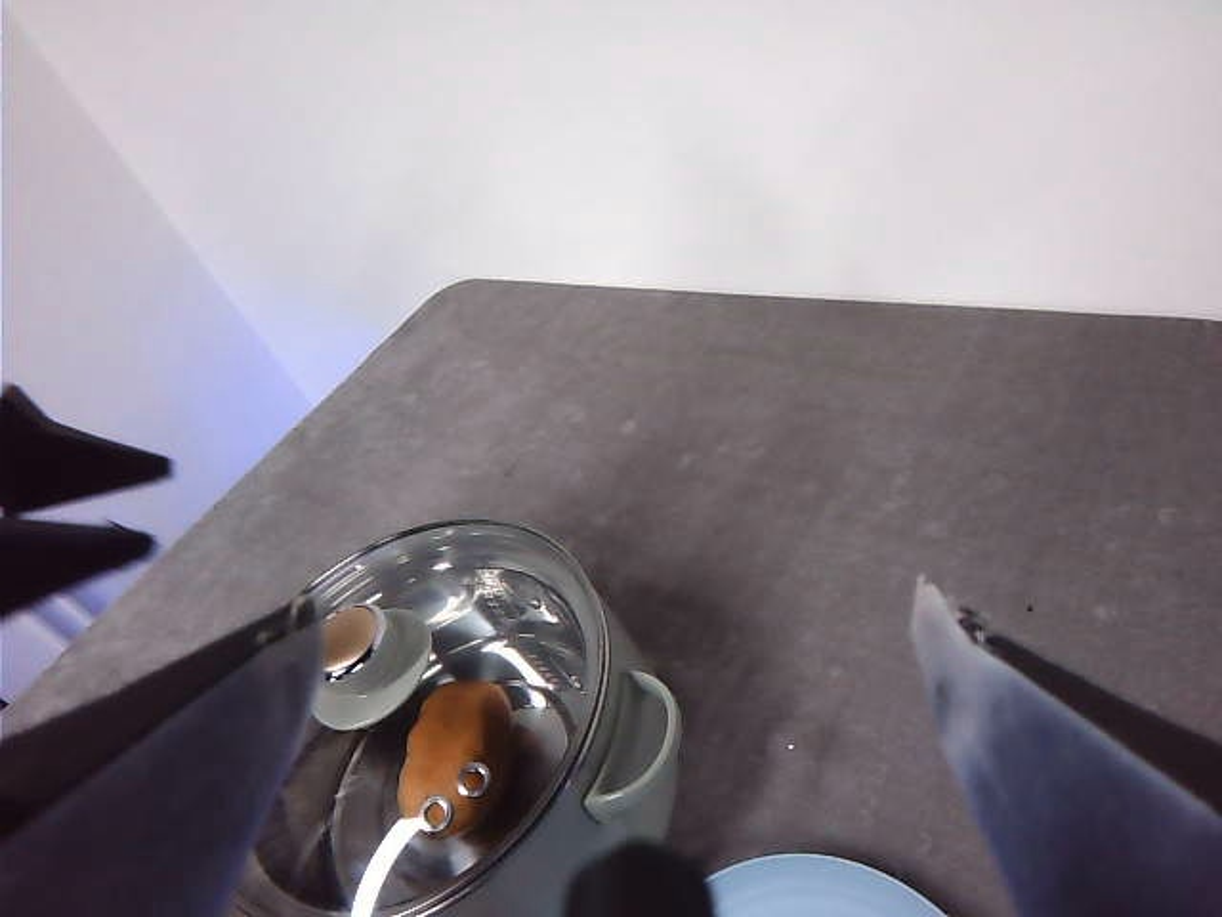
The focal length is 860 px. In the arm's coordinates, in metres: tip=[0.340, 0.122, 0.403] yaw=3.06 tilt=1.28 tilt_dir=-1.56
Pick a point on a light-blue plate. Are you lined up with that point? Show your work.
Light-blue plate: at (787, 883)
Where the gripper would land, going straight down: below the image
Offset right in the image ≈ -0.015 m
Offset up in the image ≈ 0.123 m
Image right, in the arm's axes = (cos(yaw), sin(yaw)) = (cos(3.06), sin(3.06)) = (-0.997, 0.082)
Image up, in the arm's axes = (-sin(yaw), cos(yaw)) = (-0.082, -0.997)
Move = offset right · image right + offset up · image up = -0.015 · (-0.997, 0.082) + 0.123 · (-0.082, -0.997) = (0.005, -0.124) m
Target = tip + move = (0.340, 0.122) + (0.005, -0.124) = (0.345, -0.002) m
Length of the move = √(0.005² + (-0.124)²) = 0.124 m
Lined up (within 0.02 m)? 0.124 ≥ 0.02, so no
